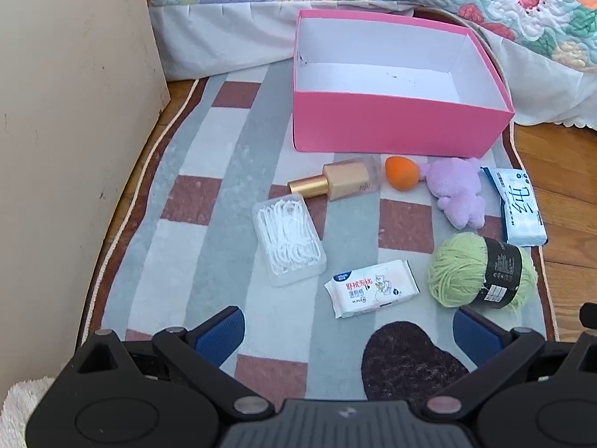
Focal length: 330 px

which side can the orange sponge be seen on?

right

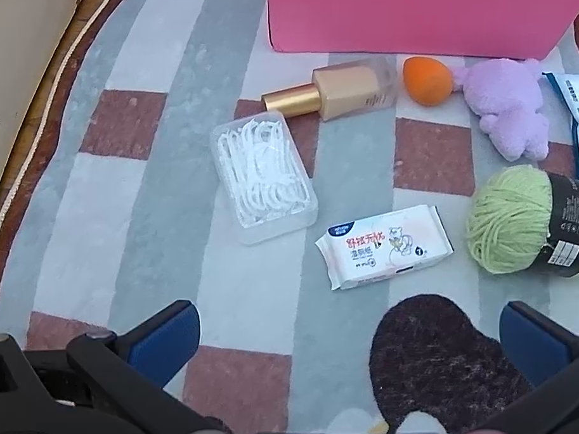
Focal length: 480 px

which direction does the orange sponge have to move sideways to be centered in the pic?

left

